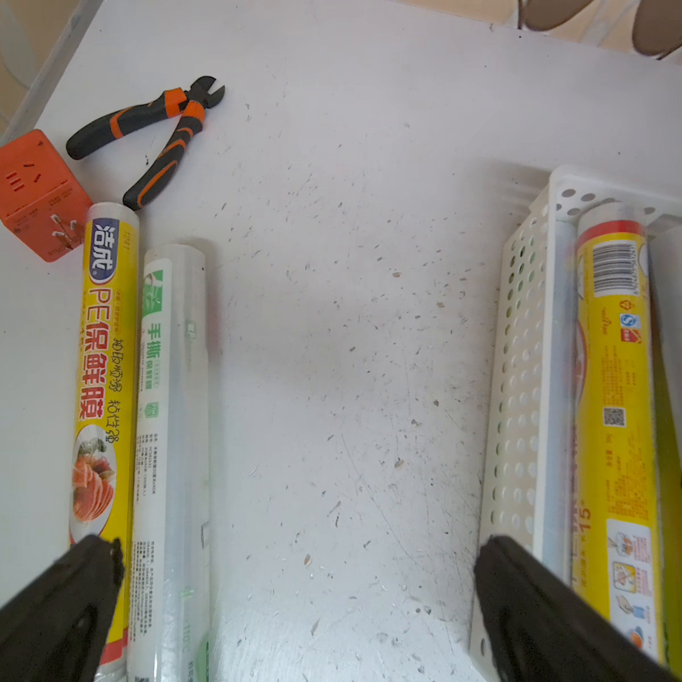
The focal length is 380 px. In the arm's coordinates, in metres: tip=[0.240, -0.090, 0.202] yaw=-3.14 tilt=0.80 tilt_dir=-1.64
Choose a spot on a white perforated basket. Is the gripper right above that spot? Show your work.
White perforated basket: at (522, 432)
Where the gripper would land: (280, 505)
Error right in the image: about 0.157 m
Error up in the image: about 0.044 m
Image right, in the arm's axes = (cos(yaw), sin(yaw)) = (cos(-3.14), sin(-3.14)) = (-1.000, -0.002)
Image up, in the arm's axes = (-sin(yaw), cos(yaw)) = (0.002, -1.000)
Move = error right * image right + error up * image up = 0.157 * (-1.000, -0.002) + 0.044 * (0.002, -1.000) = (-0.157, -0.044) m
Target = tip + move = (0.240, -0.090) + (-0.157, -0.044) = (0.083, -0.134) m
Length of the move = sqrt((-0.157)^2 + (-0.044)^2) = 0.163 m
Lined up (within 0.02 m)? 0.163 >= 0.02, so no
